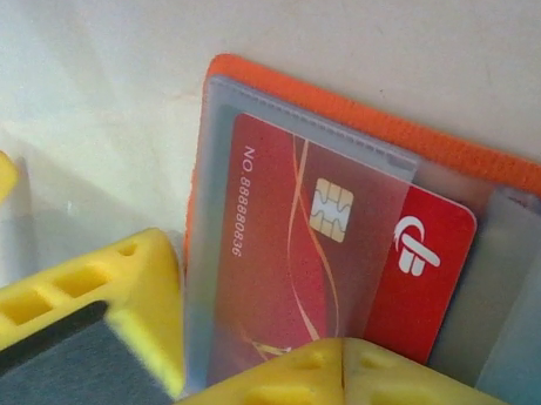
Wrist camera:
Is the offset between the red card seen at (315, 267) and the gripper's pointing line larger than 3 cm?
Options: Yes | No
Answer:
No
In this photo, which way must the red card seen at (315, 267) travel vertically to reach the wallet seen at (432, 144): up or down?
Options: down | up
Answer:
up
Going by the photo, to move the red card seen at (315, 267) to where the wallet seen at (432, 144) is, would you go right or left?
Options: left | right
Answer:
right
